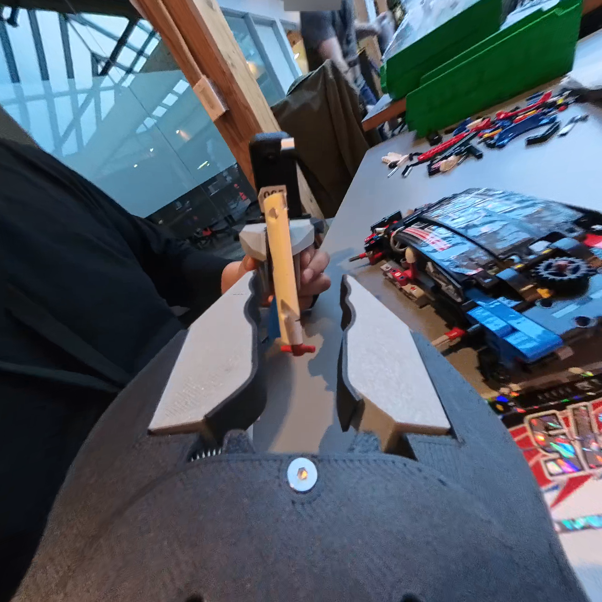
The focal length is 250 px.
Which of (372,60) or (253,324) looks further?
(372,60)

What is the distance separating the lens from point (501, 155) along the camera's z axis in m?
0.366

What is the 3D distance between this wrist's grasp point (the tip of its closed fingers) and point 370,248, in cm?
18.5

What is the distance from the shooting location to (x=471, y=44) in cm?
66.5

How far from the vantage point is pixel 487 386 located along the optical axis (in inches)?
6.16

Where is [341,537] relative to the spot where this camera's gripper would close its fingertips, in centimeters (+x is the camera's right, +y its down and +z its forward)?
(0.7, 5.3, -11.1)

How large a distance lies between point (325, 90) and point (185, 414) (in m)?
1.517

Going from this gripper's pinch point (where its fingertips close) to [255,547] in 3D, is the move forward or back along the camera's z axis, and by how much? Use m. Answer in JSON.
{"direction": "back", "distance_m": 0.112}

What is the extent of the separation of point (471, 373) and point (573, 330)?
6.4cm

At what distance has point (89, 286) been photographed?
25.4 cm

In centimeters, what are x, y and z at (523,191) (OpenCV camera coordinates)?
(24.6, -12.1, 27.9)

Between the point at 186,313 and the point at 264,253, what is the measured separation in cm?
31.8

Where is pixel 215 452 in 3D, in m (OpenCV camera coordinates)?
(-0.023, 0.040, 0.067)

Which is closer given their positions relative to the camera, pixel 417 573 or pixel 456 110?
pixel 417 573

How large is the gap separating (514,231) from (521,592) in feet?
0.574

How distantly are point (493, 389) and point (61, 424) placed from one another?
31.6 cm

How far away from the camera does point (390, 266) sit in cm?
27.1

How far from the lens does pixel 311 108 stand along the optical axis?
4.058ft

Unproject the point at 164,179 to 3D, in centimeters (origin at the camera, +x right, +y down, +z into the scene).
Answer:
(-194.7, -172.4, 359.3)

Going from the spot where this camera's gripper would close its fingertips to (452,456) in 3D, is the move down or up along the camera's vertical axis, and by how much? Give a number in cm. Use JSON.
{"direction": "down", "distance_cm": 4.9}

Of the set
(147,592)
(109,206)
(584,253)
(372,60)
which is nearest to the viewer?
(147,592)

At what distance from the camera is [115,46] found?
3.416 metres

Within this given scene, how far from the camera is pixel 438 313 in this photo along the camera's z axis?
0.215 meters

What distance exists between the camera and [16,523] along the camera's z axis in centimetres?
17.1

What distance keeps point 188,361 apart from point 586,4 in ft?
3.457

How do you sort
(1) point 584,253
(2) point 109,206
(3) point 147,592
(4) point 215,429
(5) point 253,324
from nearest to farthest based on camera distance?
(3) point 147,592 → (4) point 215,429 → (5) point 253,324 → (1) point 584,253 → (2) point 109,206

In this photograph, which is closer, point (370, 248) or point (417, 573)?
point (417, 573)
